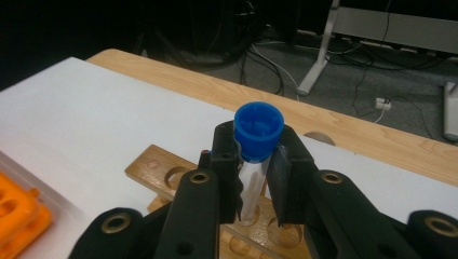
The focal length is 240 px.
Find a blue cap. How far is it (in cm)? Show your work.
Position in the image: (258, 121)
Edges: (259, 101), (259, 161)
Size in the image = 161 - 101 = 60 px
Physical size ~ 1.9 cm
Depth = focal length * physical size / size in the image = 240 * 1.9 / 60 = 7.6 cm
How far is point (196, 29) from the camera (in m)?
1.447
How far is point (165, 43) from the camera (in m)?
1.489
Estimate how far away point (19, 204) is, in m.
0.218
